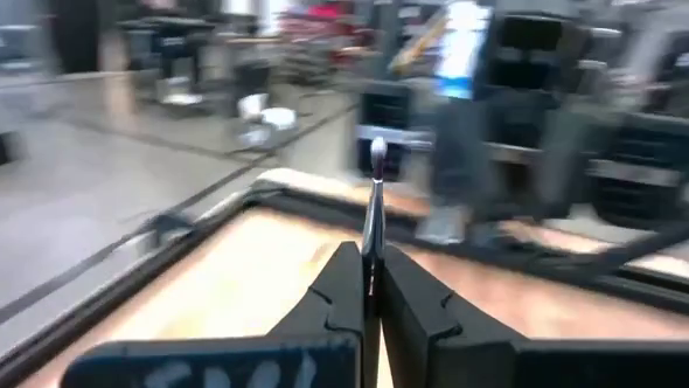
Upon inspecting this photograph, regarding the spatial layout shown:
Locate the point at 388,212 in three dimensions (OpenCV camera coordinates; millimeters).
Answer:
(72, 30, 627)

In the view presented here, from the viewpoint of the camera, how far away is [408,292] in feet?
0.248

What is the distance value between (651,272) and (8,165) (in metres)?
3.258

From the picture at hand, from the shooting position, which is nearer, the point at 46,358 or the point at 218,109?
the point at 46,358

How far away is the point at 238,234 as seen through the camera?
537mm

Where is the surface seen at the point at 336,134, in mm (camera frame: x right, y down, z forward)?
(-76, -576, 3707)

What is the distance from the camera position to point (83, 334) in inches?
13.50

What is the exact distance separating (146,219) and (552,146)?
2.237 metres

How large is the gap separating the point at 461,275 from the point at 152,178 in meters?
2.509

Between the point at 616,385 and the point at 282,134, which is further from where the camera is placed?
the point at 282,134

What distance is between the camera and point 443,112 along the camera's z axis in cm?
21.6

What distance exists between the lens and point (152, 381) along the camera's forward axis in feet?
0.118

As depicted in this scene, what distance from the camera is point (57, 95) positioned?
3967 mm

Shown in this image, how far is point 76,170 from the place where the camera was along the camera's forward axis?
248.7 cm

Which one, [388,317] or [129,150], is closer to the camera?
[388,317]

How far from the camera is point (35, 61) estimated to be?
323.7 centimetres

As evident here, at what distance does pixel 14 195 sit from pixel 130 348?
2771 mm
